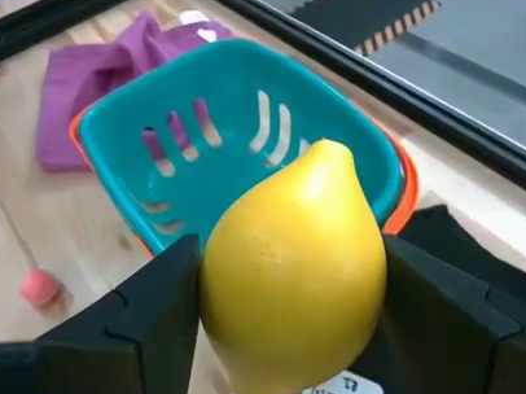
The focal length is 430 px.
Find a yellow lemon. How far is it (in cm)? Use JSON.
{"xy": [293, 271], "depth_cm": 8.4}
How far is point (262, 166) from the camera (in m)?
0.394
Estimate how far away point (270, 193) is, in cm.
9.4
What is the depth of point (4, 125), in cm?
48.1
